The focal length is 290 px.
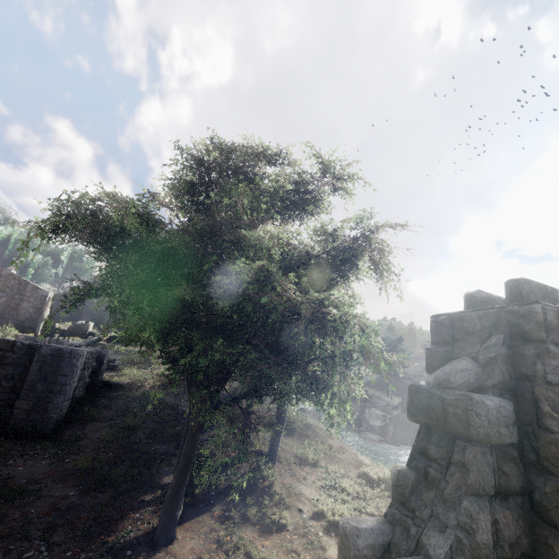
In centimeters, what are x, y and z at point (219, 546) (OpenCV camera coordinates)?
(-148, 650, 702)

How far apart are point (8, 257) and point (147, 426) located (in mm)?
70827

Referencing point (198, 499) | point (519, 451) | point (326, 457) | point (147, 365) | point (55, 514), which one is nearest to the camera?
point (519, 451)

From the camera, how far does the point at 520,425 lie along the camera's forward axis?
259 centimetres

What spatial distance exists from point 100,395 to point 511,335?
17.7 m

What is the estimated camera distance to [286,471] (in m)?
10.5

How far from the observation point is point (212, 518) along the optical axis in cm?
788

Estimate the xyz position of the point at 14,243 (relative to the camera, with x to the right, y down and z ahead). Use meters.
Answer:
(-55.97, -7.67, 60.56)

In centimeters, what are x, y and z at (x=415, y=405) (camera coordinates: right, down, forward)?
(142, 132, 300)

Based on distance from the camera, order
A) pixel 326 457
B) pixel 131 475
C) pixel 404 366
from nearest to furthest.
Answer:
pixel 131 475 → pixel 326 457 → pixel 404 366

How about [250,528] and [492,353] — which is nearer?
[492,353]

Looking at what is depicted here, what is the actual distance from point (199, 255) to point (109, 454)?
29.1 ft

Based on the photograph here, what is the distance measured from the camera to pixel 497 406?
2461 millimetres

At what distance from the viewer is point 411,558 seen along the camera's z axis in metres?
2.13

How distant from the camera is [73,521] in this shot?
6931 mm

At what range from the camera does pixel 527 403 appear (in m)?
2.58

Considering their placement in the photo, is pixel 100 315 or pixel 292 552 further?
pixel 100 315

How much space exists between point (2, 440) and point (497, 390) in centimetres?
1417

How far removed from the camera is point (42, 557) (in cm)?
594

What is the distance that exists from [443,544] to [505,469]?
2.71 feet

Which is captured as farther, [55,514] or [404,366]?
[404,366]

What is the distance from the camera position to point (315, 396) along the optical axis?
14.2ft

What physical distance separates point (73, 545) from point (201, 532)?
2.78 meters
